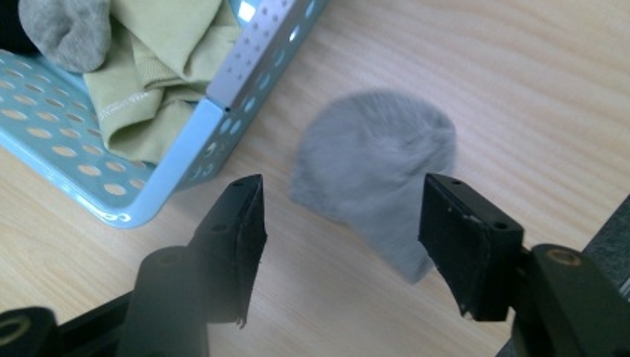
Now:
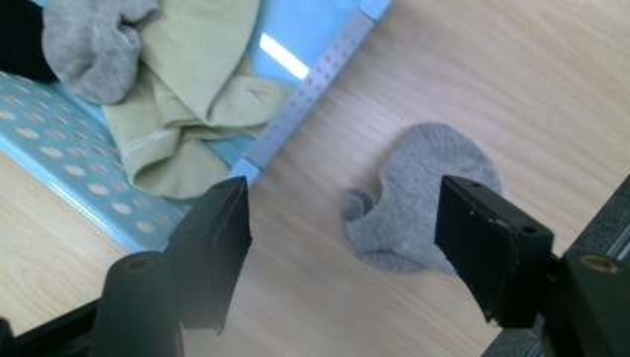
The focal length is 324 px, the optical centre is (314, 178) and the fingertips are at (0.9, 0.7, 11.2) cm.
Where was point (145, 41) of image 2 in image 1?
out of view
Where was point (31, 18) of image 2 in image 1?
out of view
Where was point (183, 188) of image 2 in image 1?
[165, 152]
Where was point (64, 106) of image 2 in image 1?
[45, 77]
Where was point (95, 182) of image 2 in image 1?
[63, 144]
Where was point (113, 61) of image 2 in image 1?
[87, 23]
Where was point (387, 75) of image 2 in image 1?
[387, 9]
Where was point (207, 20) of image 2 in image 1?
out of view
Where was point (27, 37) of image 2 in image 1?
[8, 11]
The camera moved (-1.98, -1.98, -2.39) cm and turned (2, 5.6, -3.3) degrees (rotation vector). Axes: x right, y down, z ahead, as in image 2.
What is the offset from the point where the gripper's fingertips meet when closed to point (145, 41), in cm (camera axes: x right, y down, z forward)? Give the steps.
In image 1: out of view, so can't triangulate
Estimated depth: about 21.0 cm
Right of the camera = (x - centre x) * depth / focal length = (145 - 314) * 21.0 / 324 = -11.0 cm
Down from the camera = (y - centre y) * depth / focal length = (41 - 178) * 21.0 / 324 = -8.9 cm
Offset = (right, down, depth) - fingertips = (-11.0, -8.9, 21.0) - (0.9, 0.7, 11.2) = (-11.9, -9.6, 9.8) cm
Would the fingertips close on that exact spot? no
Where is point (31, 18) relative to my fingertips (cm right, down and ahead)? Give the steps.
In image 1: out of view, so can't triangulate
Estimated depth: about 21.4 cm
Right of the camera = (x - centre x) * depth / focal length = (31 - 314) * 21.4 / 324 = -18.7 cm
Down from the camera = (y - centre y) * depth / focal length = (18 - 178) * 21.4 / 324 = -10.6 cm
Offset = (right, down, depth) - fingertips = (-18.7, -10.6, 21.4) - (0.9, 0.7, 11.2) = (-19.6, -11.3, 10.2) cm
Would the fingertips close on that exact spot? no
